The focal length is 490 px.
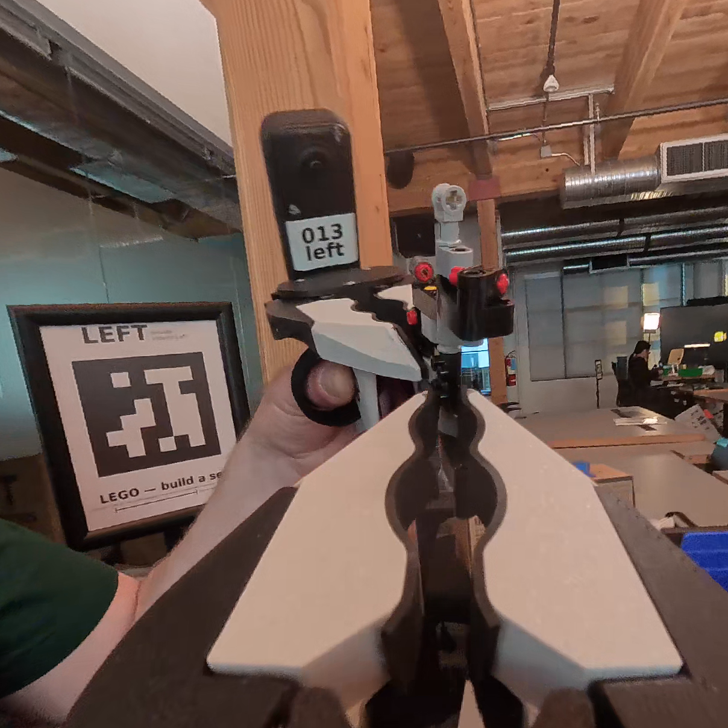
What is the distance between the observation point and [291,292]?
27.4 cm

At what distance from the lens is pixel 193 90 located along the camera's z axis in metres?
2.876

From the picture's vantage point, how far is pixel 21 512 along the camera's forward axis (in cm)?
261.3

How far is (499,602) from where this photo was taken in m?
0.064

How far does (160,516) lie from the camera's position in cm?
71.7

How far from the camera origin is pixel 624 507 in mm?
80

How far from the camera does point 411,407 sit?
0.119 m

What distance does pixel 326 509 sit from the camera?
0.287 feet

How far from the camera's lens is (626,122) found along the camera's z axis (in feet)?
13.755
